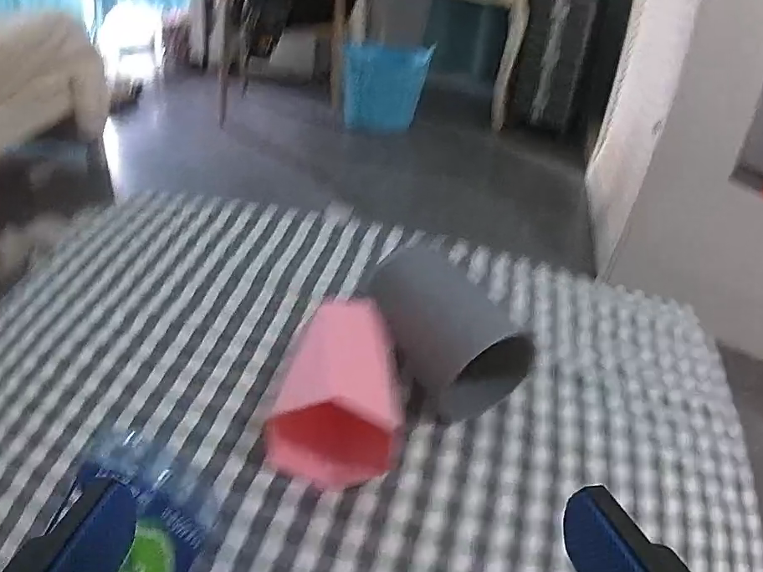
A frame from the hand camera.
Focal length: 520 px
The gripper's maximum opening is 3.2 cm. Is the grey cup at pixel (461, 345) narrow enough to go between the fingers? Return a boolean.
False

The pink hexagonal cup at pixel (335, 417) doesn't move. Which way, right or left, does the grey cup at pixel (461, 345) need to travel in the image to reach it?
left

